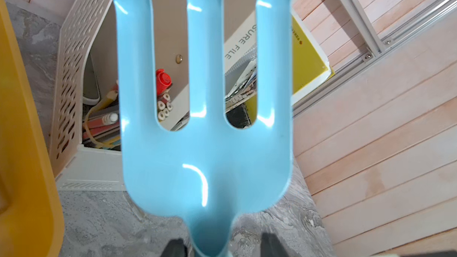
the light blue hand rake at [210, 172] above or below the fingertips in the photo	above
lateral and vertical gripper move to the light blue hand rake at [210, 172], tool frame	0.2 in left, 0.8 in up
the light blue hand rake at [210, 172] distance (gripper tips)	1.0 in
